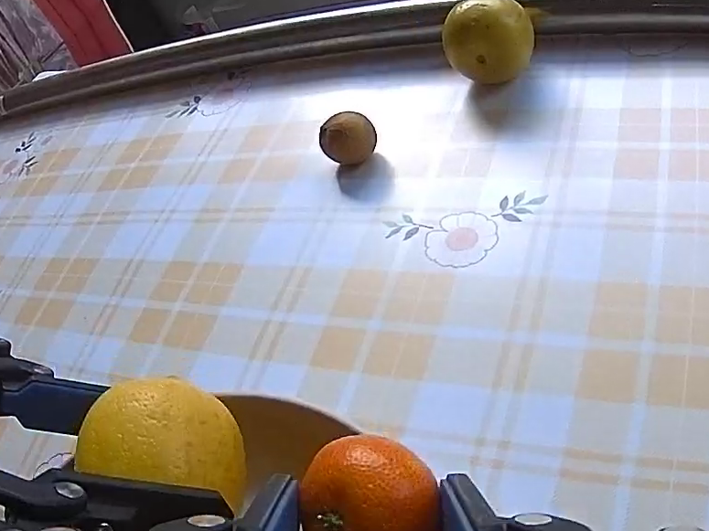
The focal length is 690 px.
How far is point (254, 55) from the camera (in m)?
0.419
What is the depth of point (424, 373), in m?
0.247
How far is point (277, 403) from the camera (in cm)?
22.6
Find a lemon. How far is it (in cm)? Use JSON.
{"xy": [152, 430], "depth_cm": 18.9}
